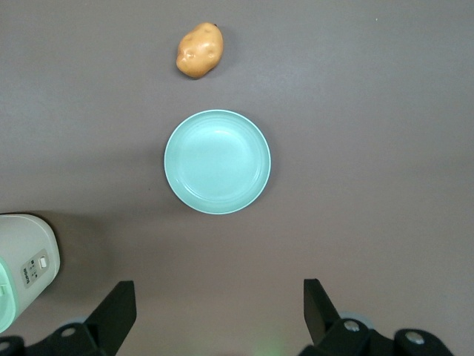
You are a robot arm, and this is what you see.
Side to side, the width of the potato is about 65 millimetres.
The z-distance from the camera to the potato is 466 millimetres.
